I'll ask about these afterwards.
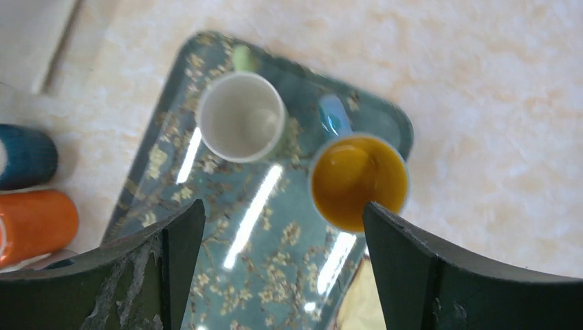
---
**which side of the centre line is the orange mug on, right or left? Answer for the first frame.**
Left.

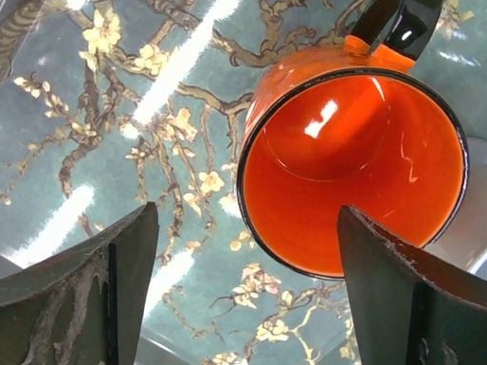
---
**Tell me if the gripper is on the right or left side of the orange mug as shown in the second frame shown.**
Left.

